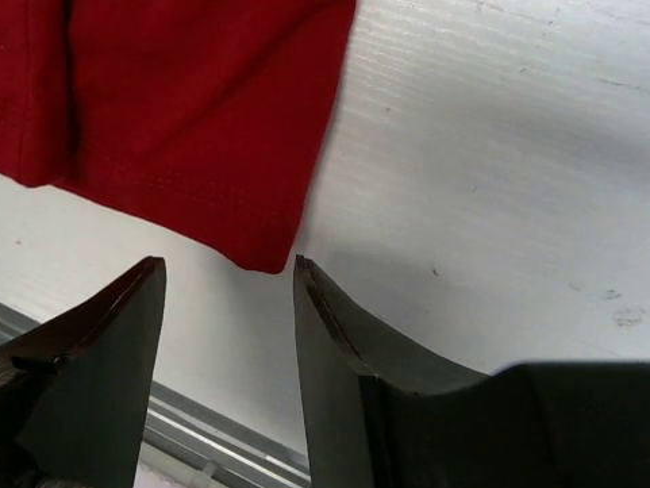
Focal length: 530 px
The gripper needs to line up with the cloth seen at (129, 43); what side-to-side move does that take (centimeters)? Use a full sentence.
To be in line with the cloth seen at (129, 43), the fingertips should slide 3.0 cm to the left.
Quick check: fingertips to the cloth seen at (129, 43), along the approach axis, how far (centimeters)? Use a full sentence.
In the gripper's forward direction, the gap from the tips to the cloth seen at (129, 43) measures 5.5 cm.
